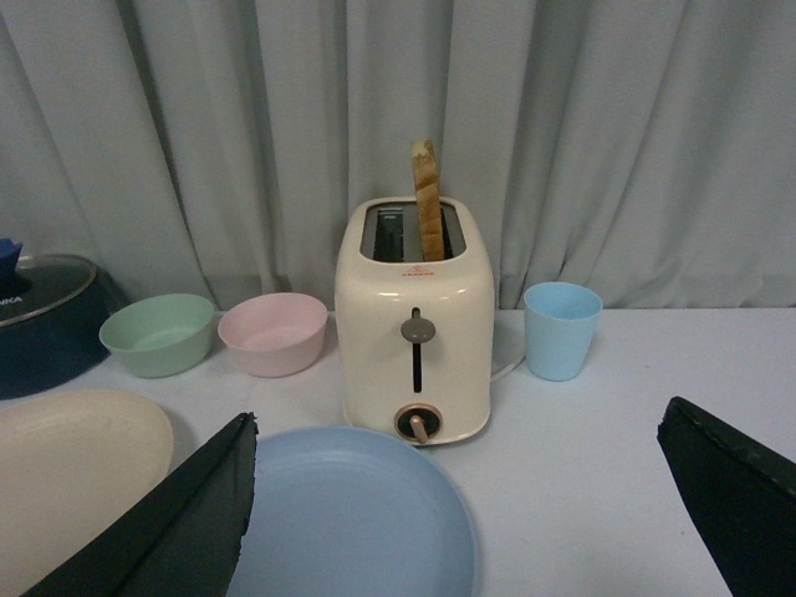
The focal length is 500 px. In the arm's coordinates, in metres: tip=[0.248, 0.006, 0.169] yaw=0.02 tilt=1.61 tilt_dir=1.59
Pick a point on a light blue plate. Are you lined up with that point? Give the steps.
Light blue plate: pixel (350, 515)
Spot straight below the gripper: below the picture
Gap right in the picture ≈ -0.053 m
Gap up in the picture ≈ 0.180 m
Picture right, in the arm's axes = (cos(yaw), sin(yaw)) = (cos(0.02), sin(0.02)) = (1.000, 0.020)
Picture up, in the arm's axes = (-sin(yaw), cos(yaw)) = (-0.020, 1.000)
Move = gap right · picture right + gap up · picture up = -0.053 · (1.000, 0.020) + 0.180 · (-0.020, 1.000) = (-0.057, 0.179) m
Target = tip + move = (0.248, 0.006) + (-0.057, 0.179) = (0.191, 0.185) m
Length of the move = √((-0.057)² + 0.179²) = 0.188 m
Lined up (within 0.02 m)? 0.188 ≥ 0.02, so no
